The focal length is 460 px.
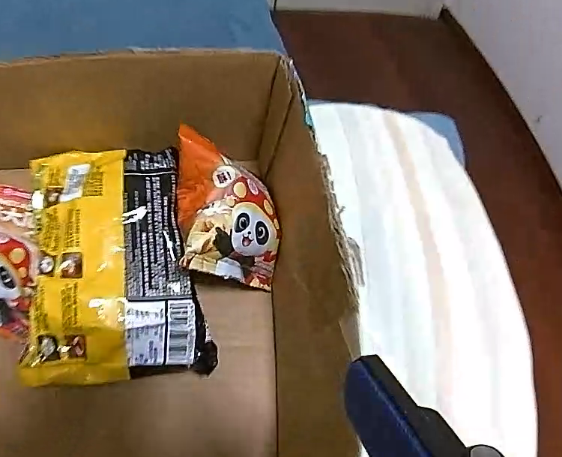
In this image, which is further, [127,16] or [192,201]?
[127,16]

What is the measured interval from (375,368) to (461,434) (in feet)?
0.851

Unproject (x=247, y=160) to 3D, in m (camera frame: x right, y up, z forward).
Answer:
(-0.026, 0.054, 0.370)

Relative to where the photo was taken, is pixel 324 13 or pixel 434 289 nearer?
pixel 434 289

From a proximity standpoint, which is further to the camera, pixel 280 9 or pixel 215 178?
pixel 280 9

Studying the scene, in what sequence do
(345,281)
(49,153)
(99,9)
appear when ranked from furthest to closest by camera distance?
(99,9) → (49,153) → (345,281)

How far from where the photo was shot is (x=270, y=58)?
28.8cm

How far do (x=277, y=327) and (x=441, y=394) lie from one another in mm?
140

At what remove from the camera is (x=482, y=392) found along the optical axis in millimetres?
326

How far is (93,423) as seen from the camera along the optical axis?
0.264 meters

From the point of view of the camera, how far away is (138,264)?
27.7cm

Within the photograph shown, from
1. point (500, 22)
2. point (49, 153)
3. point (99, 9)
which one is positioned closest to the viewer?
point (49, 153)

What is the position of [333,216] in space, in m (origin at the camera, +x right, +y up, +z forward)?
(0.028, 0.006, 0.243)

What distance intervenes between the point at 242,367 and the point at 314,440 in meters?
0.085

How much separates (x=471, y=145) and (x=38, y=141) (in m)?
1.836

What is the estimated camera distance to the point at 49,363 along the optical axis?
0.837 feet

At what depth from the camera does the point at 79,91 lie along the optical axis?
28.0cm

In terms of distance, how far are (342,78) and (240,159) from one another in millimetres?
1606

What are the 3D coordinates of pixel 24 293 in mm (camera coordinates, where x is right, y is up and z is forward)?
(-170, -45, 273)

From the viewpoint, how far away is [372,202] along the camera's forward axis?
0.389 metres

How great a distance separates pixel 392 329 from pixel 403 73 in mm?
1854

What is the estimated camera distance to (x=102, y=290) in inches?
10.47

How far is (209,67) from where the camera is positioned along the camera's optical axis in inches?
11.24
